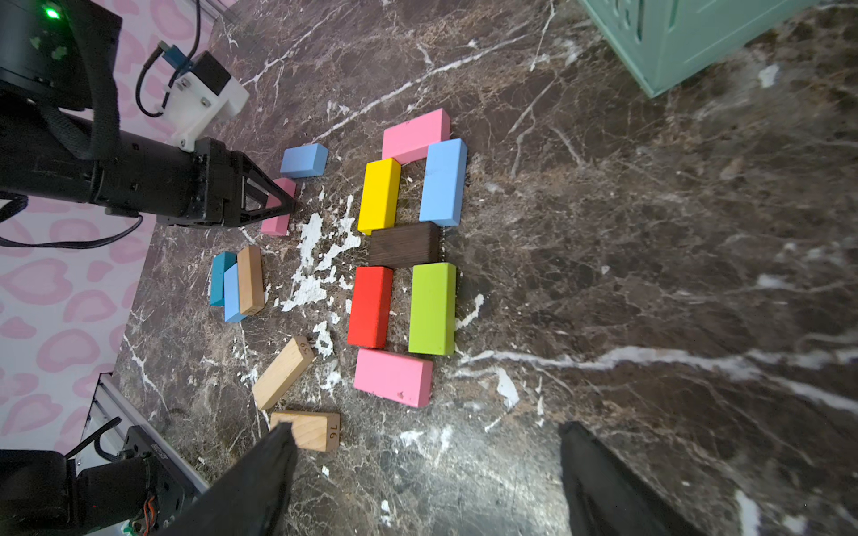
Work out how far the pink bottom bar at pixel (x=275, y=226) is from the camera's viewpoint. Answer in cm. 33.8 cm
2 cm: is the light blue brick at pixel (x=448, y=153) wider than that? yes
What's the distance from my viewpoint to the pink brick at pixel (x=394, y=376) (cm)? 21.8 cm
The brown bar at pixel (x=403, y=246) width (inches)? 1.3 in
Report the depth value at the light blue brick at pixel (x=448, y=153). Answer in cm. 23.2 cm
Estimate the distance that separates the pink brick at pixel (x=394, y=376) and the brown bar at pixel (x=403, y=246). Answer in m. 0.091 m
